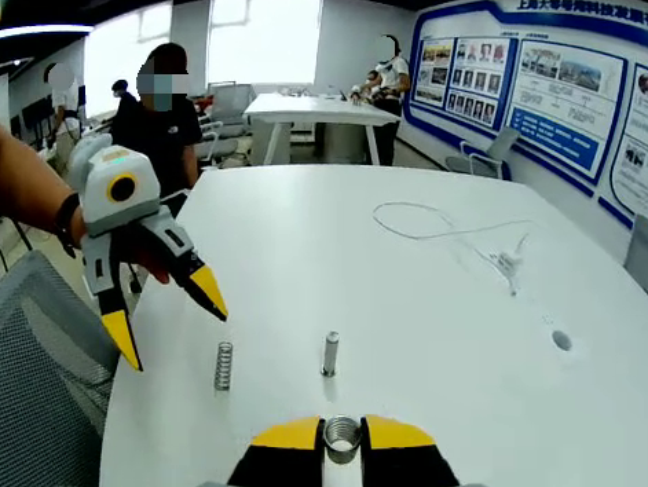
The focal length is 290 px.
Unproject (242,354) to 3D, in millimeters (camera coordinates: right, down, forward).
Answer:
(-89, 116, 285)

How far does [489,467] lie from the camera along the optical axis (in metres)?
0.176

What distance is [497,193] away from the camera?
0.801m

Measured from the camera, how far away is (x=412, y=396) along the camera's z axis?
24.9 centimetres

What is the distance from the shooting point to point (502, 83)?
2178 mm

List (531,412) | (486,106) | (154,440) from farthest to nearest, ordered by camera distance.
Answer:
(486,106)
(531,412)
(154,440)

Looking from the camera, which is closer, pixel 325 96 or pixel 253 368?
pixel 253 368

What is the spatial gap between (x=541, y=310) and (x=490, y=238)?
0.695 feet

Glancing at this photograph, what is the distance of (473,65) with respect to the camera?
2540 millimetres

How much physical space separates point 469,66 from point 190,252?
3.660 m

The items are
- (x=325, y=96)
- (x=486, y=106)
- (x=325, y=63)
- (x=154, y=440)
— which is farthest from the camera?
(x=325, y=63)

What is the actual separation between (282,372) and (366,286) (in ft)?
0.561

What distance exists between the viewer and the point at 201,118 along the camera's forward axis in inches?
104.10

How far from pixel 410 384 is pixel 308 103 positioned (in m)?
2.576

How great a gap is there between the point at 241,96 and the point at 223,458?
11.553ft

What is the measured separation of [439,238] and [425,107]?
3.986 metres

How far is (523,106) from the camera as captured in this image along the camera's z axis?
1.982 metres

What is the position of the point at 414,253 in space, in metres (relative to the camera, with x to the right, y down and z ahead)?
(0.150, 0.015, 0.464)

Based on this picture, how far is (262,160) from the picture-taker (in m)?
2.822

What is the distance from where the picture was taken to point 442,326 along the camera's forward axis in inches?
13.05

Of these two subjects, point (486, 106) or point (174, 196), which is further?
point (486, 106)

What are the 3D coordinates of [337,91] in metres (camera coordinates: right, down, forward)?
(0.158, -2.149, 3.675)
